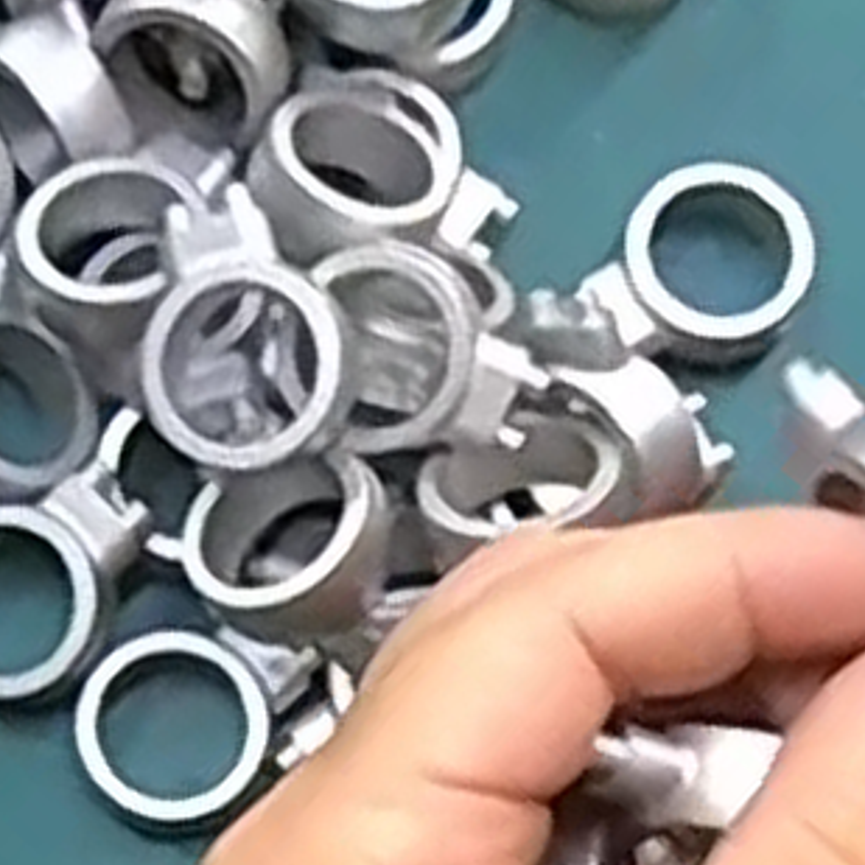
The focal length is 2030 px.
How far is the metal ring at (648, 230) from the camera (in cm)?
28.0
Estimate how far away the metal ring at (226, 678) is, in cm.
26.9
